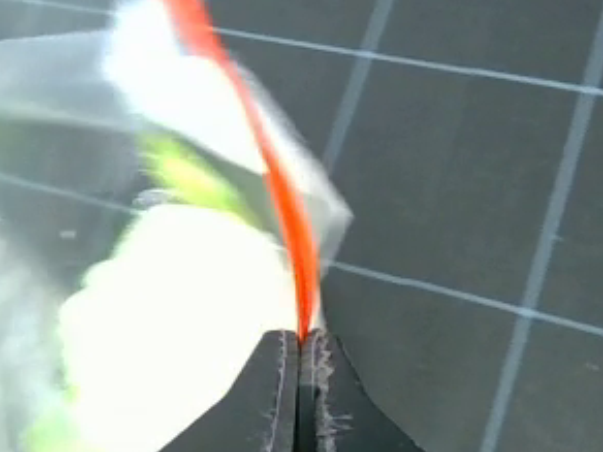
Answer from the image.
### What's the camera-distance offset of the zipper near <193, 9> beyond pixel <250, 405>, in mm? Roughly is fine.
343 mm.

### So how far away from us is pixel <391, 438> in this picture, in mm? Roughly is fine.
That's 94 mm.

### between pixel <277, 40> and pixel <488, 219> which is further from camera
It's pixel <277, 40>.

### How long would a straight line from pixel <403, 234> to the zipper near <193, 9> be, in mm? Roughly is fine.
Approximately 179 mm.

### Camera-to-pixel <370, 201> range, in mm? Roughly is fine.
I'd say 379 mm.

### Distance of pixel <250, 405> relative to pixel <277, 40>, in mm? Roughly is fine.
Around 341 mm, point to point.

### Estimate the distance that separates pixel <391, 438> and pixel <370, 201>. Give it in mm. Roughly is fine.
Estimated: 288 mm.

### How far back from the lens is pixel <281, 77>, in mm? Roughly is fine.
Somewhere near 415 mm.

